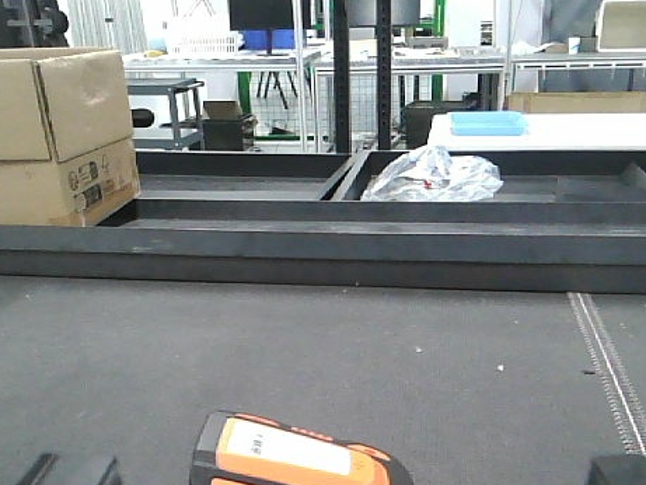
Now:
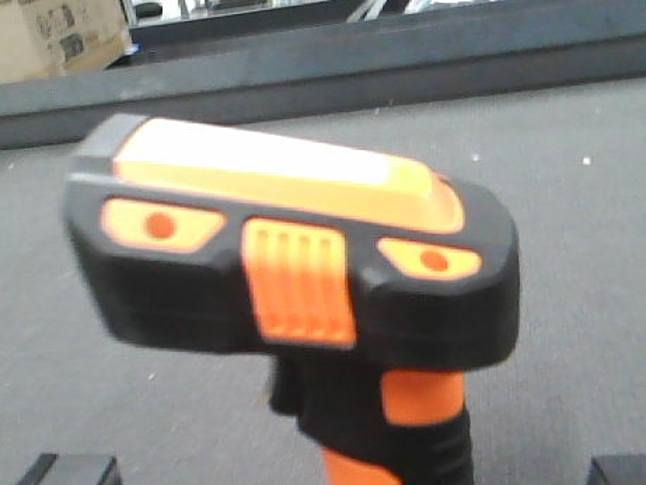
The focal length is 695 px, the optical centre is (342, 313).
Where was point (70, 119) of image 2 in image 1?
[86, 260]
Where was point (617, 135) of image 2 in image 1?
[526, 347]
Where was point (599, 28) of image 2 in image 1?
[522, 254]
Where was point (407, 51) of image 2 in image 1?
[373, 249]
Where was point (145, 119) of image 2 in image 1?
[228, 417]
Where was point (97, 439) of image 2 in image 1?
out of view
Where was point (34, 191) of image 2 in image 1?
[50, 325]
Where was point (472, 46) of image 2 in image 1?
[425, 253]
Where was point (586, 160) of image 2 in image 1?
[500, 366]
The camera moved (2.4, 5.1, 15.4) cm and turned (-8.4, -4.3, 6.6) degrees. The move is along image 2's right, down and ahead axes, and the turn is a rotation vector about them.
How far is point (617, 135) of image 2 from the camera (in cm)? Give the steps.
Same point in image 1: (526, 347)
Lens distortion: small
With the camera's turn undone = (526, 347) rotated by (8.4, 4.3, -6.6) degrees = (581, 219)
Disparity in y = 219 - 135 = 84 px
Pixels from centre = 219 - 313 = -94 px
Depth = (focal length * move down - pixels from centre * move ahead) / disparity = (695 * 5.1 - (-94) * 15.4) / 84 = (3544.5 - (-1447.6)) / 84 = 4992.1 / 84 = 59.4 cm
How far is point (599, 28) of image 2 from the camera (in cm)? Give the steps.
Same point in image 1: (522, 254)
Lens distortion: small
With the camera's turn undone = (522, 254) rotated by (8.4, 4.3, -6.6) degrees = (570, 122)
Disparity in y = 122 - 28 = 94 px
Pixels from centre = 122 - 313 = -191 px
Depth = (focal length * move down - pixels from centre * move ahead) / disparity = (695 * 5.1 - (-191) * 15.4) / 94 = (3544.5 - (-2941.4)) / 94 = 6485.9 / 94 = 69.0 cm
